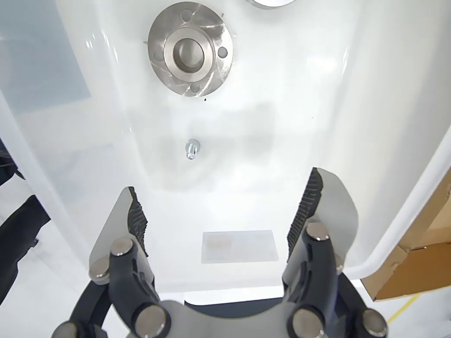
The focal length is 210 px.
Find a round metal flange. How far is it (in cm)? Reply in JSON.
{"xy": [162, 45], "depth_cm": 12.9}
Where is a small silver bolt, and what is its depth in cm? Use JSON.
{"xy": [192, 149], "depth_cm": 17.4}
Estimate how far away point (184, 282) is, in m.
0.150
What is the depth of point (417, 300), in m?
2.256
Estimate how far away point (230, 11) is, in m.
0.129
